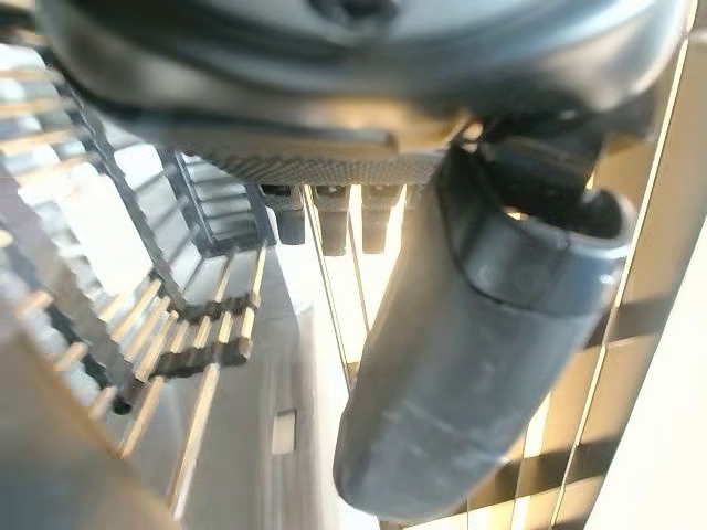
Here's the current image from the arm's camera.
Query: Of the point at column 105, row 76 and the point at column 37, row 430, which is a longer way from the camera?
Result: point at column 37, row 430
Query: Tell me the distance from the viewpoint to the point at column 170, row 49. Answer in centimetres. Round it. Leave out the unit.
Result: 4
Query: which is deeper the point at column 618, row 43 or the point at column 70, row 420
Result: point at column 70, row 420
Query: Depth to the point at column 104, row 359, please. Answer in centimetres. Round it. Leave out the unit.
Result: 17
Query: I'd like the distance from the camera to the point at column 69, row 96. Answer in centimetres. Round it. Leave out the unit.
Result: 18
Query: Give the 3D distance separating the point at column 104, row 359 and the point at column 170, row 49. Answer in centimetres. Round it. Leave out the unit.
Result: 18
Query: What's the spatial distance between the point at column 37, row 430 and the point at column 69, row 96, in centimetres? Round it. Leave out the unit.
Result: 18
